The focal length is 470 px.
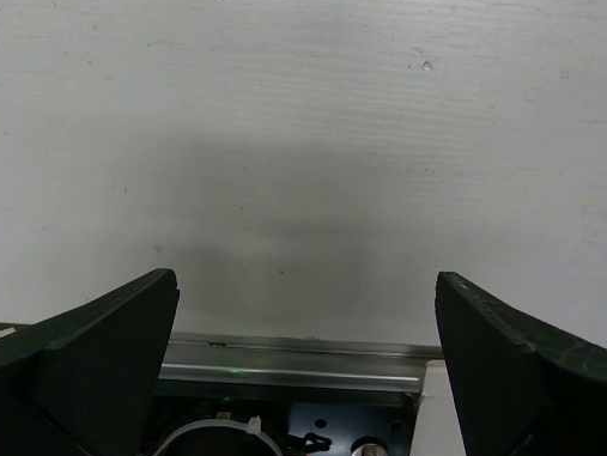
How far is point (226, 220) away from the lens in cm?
21.2

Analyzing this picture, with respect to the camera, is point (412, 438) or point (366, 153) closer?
point (366, 153)

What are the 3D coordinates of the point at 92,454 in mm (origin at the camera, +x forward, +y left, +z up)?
(98, 43, -47)

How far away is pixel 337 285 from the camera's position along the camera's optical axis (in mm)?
222

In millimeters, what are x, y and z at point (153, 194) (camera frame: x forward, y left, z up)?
(208, 65, 15)

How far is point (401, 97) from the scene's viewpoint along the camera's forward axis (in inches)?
7.32

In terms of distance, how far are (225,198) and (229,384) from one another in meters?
0.105

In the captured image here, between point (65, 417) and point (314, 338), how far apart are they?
0.158 meters

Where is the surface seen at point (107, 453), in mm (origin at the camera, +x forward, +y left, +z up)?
(104, 43, -49)

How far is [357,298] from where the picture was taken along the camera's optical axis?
0.225 metres

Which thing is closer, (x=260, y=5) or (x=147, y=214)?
(x=260, y=5)

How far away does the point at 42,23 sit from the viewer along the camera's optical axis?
18.2 cm

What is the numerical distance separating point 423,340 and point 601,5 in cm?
16.2

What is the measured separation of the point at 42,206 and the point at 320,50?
0.461 ft

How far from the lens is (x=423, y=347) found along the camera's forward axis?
237 mm

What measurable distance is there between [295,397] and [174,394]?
6.3 centimetres

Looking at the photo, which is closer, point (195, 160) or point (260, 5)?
point (260, 5)

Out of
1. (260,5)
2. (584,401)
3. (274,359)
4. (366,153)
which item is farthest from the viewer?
(274,359)

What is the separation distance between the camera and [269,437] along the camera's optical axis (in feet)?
0.783

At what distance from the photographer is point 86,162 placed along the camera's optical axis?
20.4 centimetres

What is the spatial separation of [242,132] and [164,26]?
49 mm

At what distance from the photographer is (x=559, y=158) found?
7.57 inches

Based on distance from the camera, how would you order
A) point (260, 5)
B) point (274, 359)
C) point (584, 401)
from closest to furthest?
point (584, 401), point (260, 5), point (274, 359)
